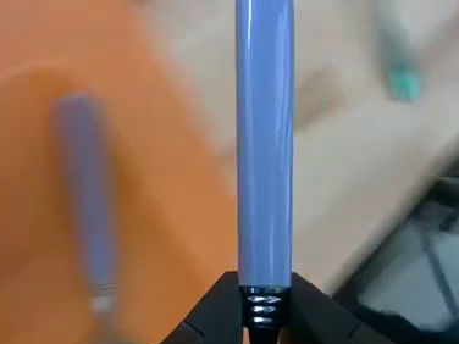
If this image were mirrored top-to-bottom, would the lavender handle at (87,162) then be to the left or right of the lilac handle at (264,243)?
left
If I'm facing the camera, should I look to my left or right of the lavender handle at (87,162) to find the lilac handle at (264,243)?
left
Which has less clearance from the photo's top edge, the lavender handle at (87,162) or the lilac handle at (264,243)?
the lavender handle
